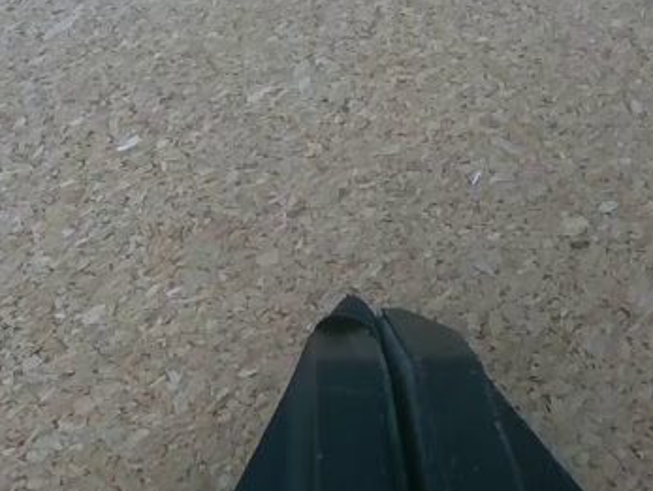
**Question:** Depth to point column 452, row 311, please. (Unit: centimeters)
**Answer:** Maybe 10.9 centimeters.

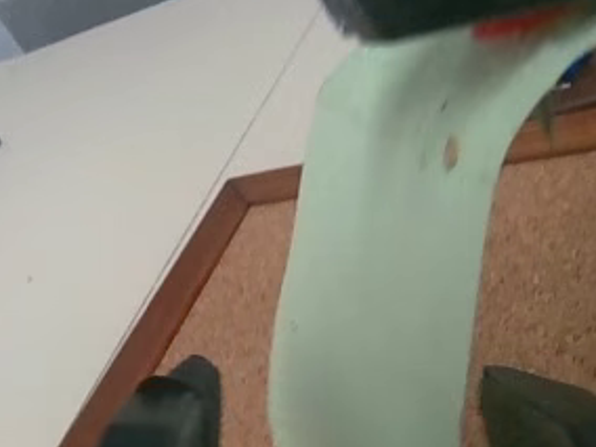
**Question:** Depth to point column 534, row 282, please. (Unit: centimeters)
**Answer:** Maybe 20.1 centimeters.

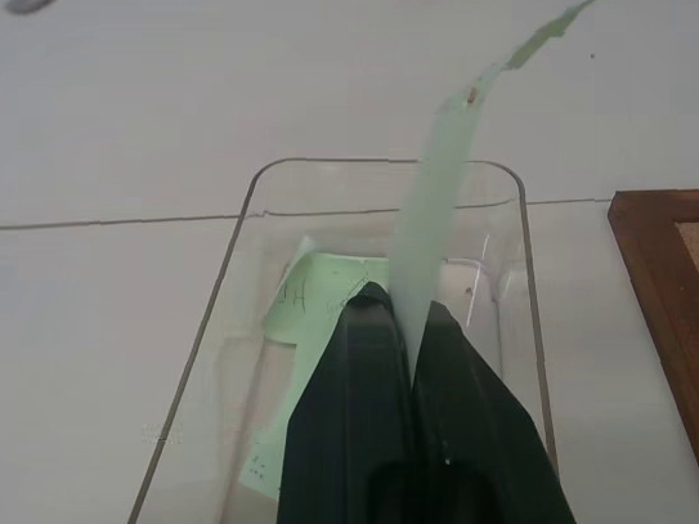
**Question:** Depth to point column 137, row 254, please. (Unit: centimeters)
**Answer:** Maybe 24.3 centimeters.

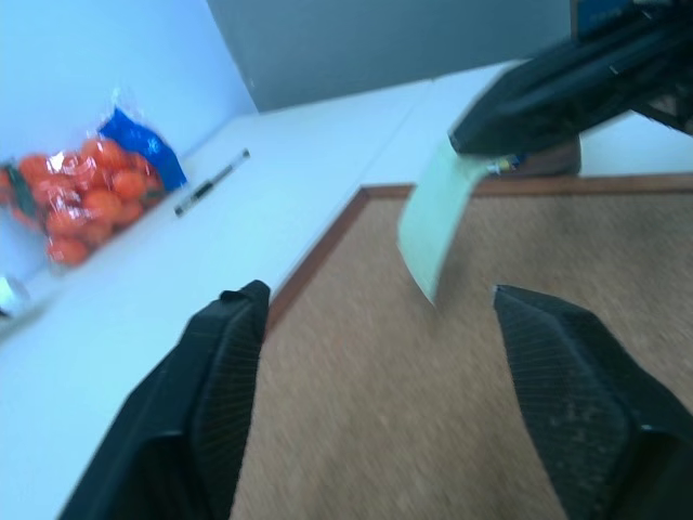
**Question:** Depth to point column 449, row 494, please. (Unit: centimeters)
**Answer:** Maybe 15.7 centimeters.

